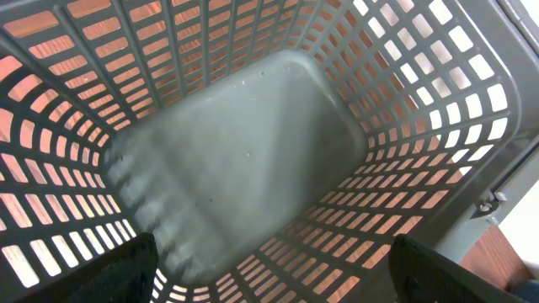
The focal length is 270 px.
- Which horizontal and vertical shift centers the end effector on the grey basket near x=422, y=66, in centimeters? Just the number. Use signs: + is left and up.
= [-15.9, 2.9]
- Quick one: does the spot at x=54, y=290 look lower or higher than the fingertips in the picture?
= lower
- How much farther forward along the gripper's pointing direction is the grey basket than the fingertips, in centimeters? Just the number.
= 22.3
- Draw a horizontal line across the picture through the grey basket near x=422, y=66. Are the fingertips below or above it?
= below
